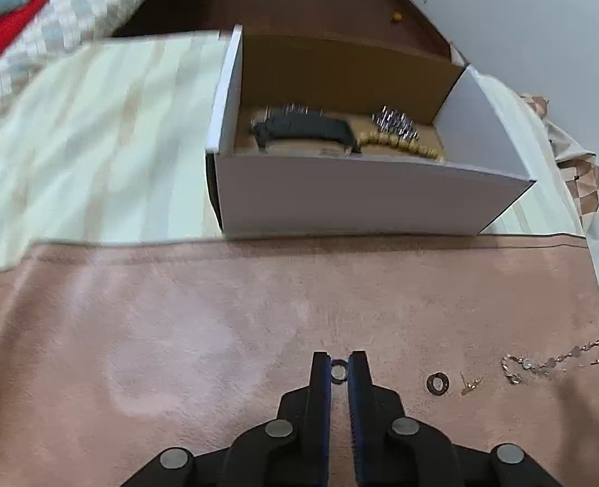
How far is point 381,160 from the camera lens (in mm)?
150

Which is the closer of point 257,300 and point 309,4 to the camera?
point 257,300

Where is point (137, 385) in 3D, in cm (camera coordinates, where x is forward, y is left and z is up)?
(15.2, 8.7, -7.2)

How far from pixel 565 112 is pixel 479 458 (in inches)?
40.81

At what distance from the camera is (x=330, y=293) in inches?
7.52

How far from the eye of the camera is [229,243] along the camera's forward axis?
198 mm

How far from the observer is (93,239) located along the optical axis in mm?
184

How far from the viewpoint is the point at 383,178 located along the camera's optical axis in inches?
6.41

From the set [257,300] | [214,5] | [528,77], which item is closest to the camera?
[257,300]

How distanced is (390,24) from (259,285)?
5.376 ft

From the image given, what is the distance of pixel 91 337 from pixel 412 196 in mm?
196

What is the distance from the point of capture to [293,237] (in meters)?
0.206

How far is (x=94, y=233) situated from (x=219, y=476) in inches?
6.94

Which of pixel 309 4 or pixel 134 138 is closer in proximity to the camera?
pixel 134 138

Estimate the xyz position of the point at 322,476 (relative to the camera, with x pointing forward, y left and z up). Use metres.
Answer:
(0.064, -0.004, -0.053)

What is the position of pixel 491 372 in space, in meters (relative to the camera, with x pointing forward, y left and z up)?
(0.178, -0.121, -0.080)

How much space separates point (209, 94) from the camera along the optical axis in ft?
0.834

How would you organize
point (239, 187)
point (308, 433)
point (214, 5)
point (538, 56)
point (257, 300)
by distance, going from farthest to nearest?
point (214, 5), point (538, 56), point (257, 300), point (239, 187), point (308, 433)

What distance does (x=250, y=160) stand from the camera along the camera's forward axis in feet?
0.477

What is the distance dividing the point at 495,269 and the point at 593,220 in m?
0.692

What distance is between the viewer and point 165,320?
0.562 ft

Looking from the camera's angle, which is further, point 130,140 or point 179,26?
point 179,26

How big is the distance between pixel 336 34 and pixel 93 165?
130.1 cm
